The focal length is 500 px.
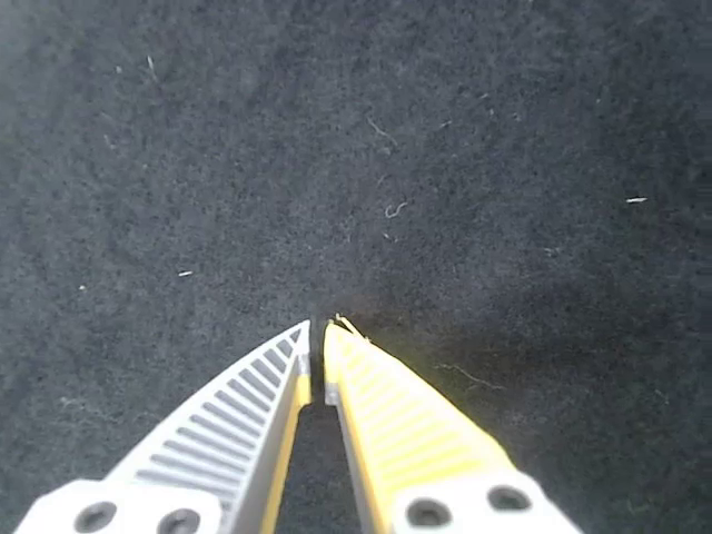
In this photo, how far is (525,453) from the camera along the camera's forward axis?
13.3 centimetres

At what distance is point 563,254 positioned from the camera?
12.6 centimetres

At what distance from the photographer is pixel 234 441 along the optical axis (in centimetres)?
8.7

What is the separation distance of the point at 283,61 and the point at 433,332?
76 mm

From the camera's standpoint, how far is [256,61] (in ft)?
0.395

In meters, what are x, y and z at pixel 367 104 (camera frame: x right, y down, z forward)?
(0.006, -0.038, 0.122)

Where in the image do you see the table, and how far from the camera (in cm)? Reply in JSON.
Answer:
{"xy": [501, 134], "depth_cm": 12.3}

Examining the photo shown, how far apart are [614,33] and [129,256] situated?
129 mm

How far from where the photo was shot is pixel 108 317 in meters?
0.129

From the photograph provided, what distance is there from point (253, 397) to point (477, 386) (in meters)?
0.062

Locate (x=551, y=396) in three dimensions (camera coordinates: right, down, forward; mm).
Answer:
(54, 35, 131)

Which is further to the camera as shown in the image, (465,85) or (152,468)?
(465,85)

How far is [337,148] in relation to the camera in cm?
12.3

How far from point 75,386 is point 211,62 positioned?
0.290 ft

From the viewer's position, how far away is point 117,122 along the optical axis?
0.400ft

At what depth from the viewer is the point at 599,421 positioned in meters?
0.132

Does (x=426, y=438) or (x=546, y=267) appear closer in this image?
(x=426, y=438)
